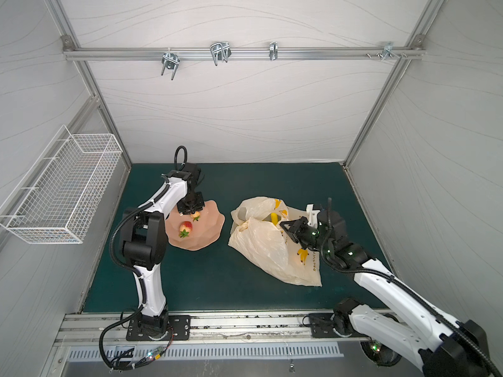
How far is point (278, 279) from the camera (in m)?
0.819
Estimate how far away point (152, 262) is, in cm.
53.0
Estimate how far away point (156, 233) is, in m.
0.519
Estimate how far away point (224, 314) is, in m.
0.784
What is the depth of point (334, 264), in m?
0.570
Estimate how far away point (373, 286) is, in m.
0.524
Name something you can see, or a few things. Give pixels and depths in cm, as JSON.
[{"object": "aluminium base rail", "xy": [286, 328], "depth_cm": 76.6}]
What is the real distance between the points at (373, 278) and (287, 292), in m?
0.379
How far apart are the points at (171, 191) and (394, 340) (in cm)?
64.4
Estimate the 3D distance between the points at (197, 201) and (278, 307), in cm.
46.8
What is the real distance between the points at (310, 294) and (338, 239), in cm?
33.8
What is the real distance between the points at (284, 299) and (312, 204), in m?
0.357
